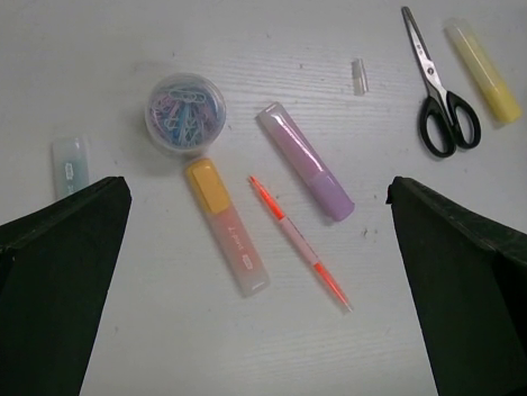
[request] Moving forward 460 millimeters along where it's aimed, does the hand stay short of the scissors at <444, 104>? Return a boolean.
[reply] False
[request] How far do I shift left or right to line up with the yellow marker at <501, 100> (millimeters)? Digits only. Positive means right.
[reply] +234
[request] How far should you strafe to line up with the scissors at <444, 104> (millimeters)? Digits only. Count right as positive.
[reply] +173
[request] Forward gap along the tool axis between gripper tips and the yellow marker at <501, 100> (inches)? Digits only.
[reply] 8.8
